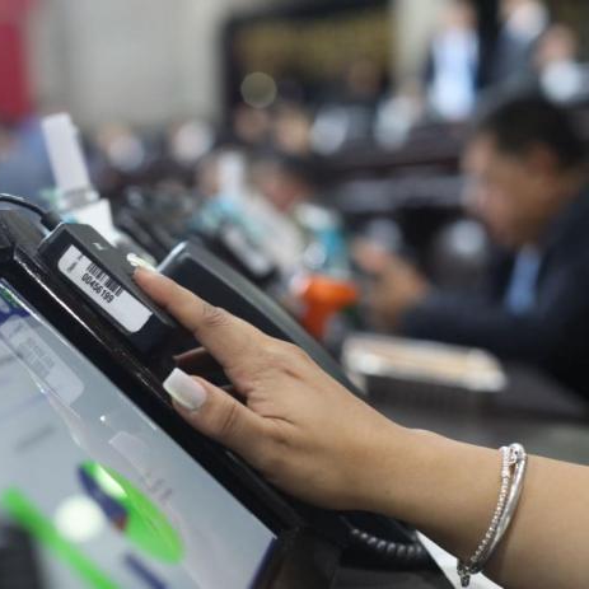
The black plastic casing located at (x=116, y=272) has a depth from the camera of 650 mm.
